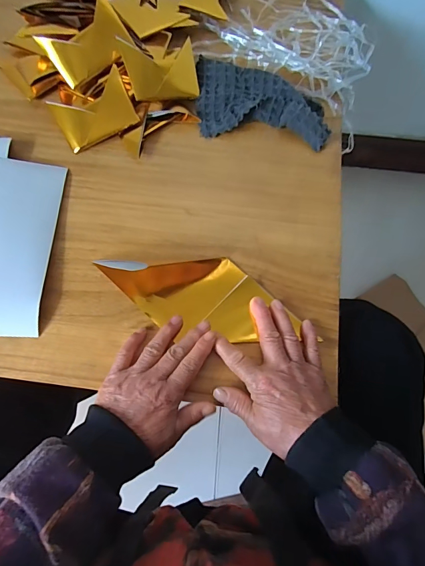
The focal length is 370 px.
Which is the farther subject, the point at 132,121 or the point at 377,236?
the point at 377,236

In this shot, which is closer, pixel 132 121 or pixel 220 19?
pixel 132 121

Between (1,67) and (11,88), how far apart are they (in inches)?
1.46

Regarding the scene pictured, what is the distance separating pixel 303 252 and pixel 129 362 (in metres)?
0.227

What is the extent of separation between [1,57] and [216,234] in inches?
15.95

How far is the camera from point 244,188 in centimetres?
46.3

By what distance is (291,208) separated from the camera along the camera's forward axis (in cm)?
45.3

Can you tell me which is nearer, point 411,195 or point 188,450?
point 188,450

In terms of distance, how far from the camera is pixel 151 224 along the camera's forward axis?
44.2 cm

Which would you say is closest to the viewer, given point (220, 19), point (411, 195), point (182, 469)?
point (220, 19)

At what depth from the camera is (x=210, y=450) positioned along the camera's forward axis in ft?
2.552

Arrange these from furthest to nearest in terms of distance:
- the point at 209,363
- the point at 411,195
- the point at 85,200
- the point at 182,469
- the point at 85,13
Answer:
1. the point at 411,195
2. the point at 182,469
3. the point at 85,13
4. the point at 85,200
5. the point at 209,363

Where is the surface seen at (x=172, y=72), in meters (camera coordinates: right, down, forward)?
(-0.051, -0.267, 0.473)

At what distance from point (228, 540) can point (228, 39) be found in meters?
0.608

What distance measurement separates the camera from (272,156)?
47.8 cm

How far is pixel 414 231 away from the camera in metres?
0.957

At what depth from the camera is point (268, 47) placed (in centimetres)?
51.5

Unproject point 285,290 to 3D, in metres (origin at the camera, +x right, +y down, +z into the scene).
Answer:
(0.082, 0.008, 0.416)

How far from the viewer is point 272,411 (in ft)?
1.101

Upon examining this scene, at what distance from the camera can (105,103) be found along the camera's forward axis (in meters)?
0.469

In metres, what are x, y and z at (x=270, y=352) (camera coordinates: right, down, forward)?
(0.058, 0.069, 0.371)

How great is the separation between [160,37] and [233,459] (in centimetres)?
75.6

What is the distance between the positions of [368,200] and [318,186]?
0.508m
